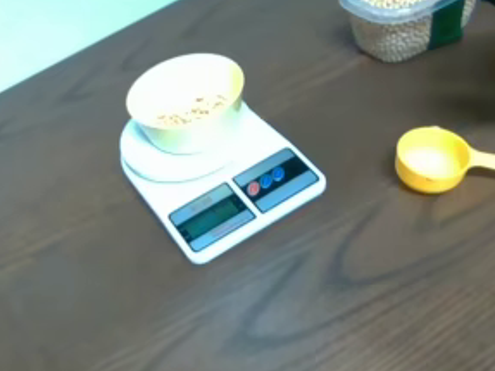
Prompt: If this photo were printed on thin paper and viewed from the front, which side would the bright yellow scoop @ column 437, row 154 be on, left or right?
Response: right

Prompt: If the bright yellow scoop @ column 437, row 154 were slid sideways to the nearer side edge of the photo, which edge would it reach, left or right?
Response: right

